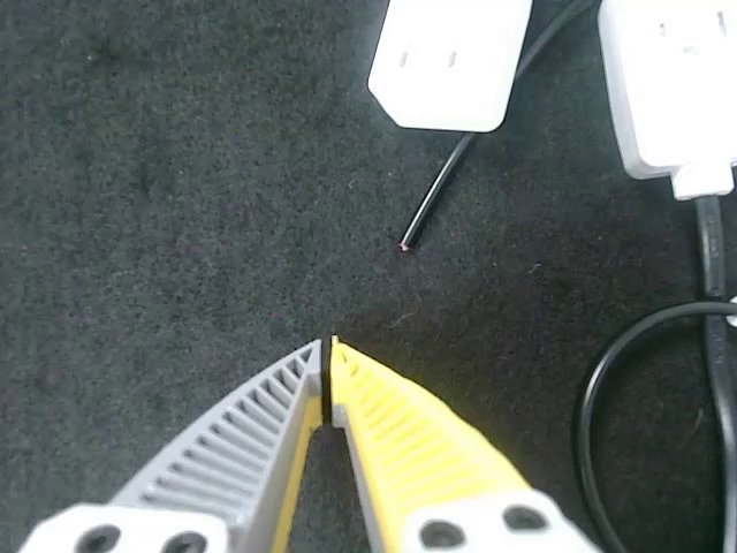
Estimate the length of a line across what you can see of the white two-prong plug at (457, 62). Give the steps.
Physical size ≈ 3.3 cm
Edge pixels: (374, 58), (516, 66)
Apparent size = √((516 − 374)² + (66 − 58)²) = 142 px
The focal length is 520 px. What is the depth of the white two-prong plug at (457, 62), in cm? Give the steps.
Depth = focal length × physical size / apparent size = 520 × 3.3 / 142 = 12.1 cm
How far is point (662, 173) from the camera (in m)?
0.125
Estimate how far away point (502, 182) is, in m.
0.137
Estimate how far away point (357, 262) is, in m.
0.137
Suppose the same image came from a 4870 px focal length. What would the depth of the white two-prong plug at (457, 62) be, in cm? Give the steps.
Depth = focal length × physical size / apparent size = 4870 × 3.3 / 142 = 113.2 cm
